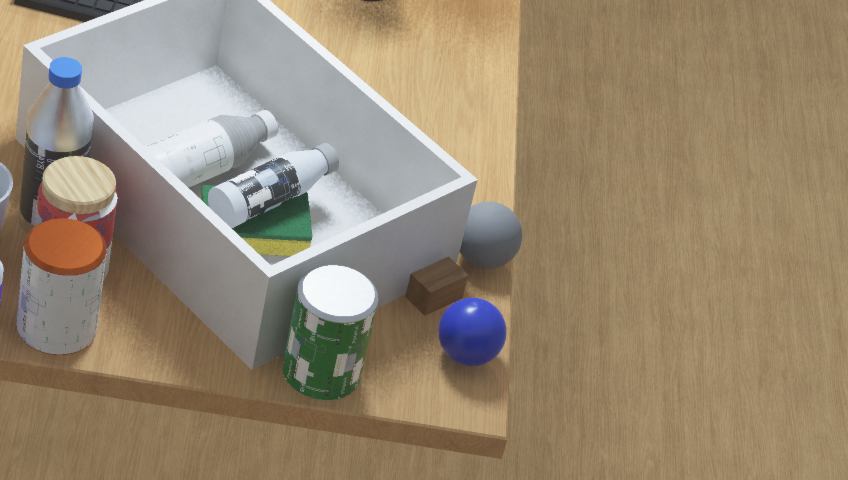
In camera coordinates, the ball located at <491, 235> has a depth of 2.4 m.
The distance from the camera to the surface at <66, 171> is 2.3 m.
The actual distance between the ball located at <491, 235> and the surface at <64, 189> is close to 0.4 m.
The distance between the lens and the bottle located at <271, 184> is 2.4 m.
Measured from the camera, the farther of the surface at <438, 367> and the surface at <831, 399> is the surface at <831, 399>.
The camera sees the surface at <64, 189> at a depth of 2.3 m.
